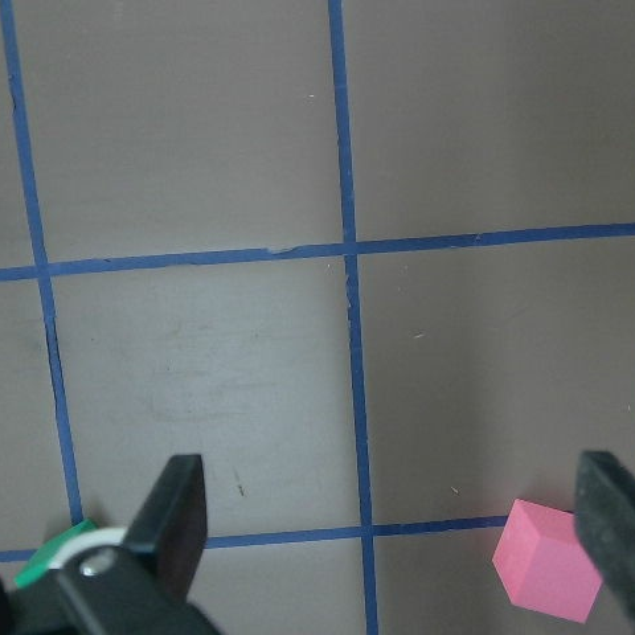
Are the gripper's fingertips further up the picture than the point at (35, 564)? Yes.
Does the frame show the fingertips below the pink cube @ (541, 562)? No.
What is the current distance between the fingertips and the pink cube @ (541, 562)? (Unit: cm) Something like 35.7 centimeters.
